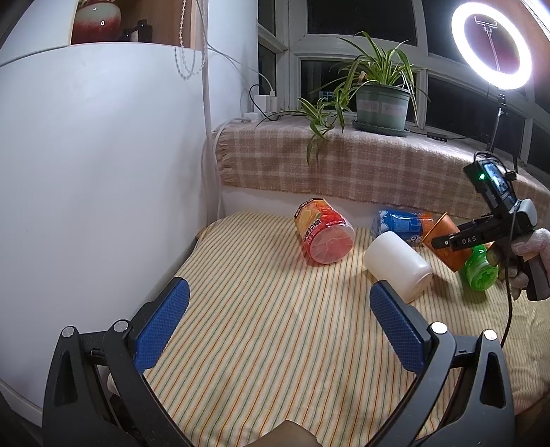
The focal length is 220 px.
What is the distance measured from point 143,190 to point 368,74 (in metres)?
0.51

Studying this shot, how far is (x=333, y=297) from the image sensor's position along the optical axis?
11.53 inches

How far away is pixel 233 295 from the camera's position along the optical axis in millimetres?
304

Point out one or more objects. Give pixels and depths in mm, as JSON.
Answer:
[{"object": "striped cloth", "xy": [277, 313], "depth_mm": 275}, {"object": "potted plant", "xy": [379, 98], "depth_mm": 388}, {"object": "cup", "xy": [455, 256], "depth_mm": 256}, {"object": "plaid-covered ledge", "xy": [347, 165], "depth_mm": 399}]

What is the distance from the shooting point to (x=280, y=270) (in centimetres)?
34.9

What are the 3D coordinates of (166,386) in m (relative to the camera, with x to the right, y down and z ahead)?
(-0.124, 0.187, 0.174)

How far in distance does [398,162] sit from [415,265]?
21.6 cm

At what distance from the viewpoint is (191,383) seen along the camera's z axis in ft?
0.60

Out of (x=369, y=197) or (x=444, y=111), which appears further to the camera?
(x=444, y=111)

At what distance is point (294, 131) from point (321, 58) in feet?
2.67

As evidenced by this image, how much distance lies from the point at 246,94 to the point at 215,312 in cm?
59.0

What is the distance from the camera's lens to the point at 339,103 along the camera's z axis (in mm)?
326

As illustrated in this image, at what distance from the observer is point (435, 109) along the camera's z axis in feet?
2.61

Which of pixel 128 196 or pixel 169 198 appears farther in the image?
pixel 169 198

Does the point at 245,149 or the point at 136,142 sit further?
the point at 245,149

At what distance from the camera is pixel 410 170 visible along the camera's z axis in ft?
1.18

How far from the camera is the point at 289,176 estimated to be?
44.7 centimetres

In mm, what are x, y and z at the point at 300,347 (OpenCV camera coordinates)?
(31, 148, 229)
